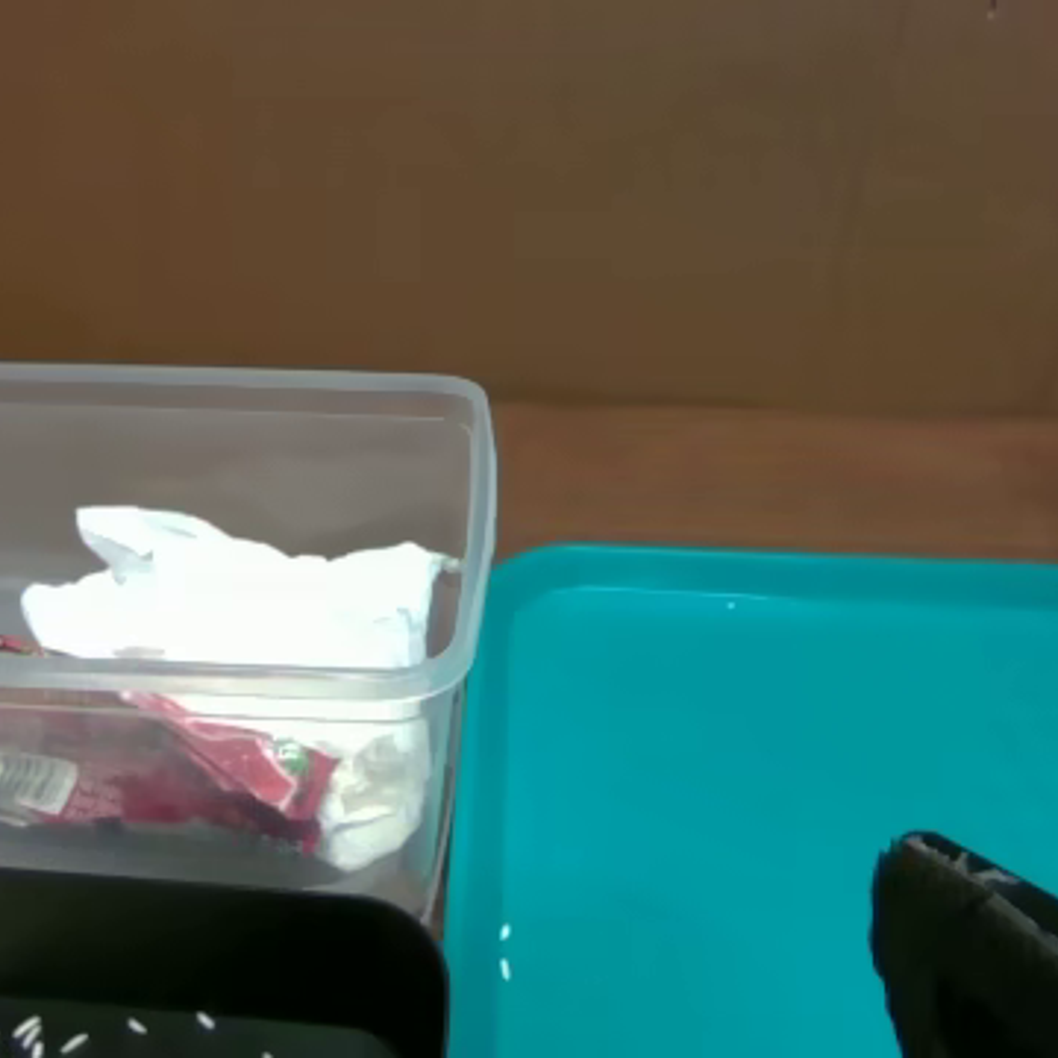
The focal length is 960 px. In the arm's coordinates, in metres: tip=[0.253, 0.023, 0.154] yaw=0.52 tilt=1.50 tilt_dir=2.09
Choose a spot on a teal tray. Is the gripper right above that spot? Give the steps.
Teal tray: at (750, 709)
Spot straight below the gripper: below the picture
Offset right in the picture ≈ 0.124 m
Offset up in the picture ≈ 0.211 m
Picture right, in the arm's axes = (cos(yaw), sin(yaw)) = (cos(0.52), sin(0.52)) = (0.868, 0.497)
Picture up, in the arm's axes = (-sin(yaw), cos(yaw)) = (-0.497, 0.868)
Move = offset right × picture right + offset up × picture up = 0.124 × (0.868, 0.497) + 0.211 × (-0.497, 0.868) = (0.003, 0.245) m
New position = tip + move = (0.253, 0.023) + (0.003, 0.245) = (0.256, 0.268) m
Length of the move = √(0.003² + 0.245²) = 0.245 m
Lined up (within 0.02 m)? 0.245 ≥ 0.02, so no
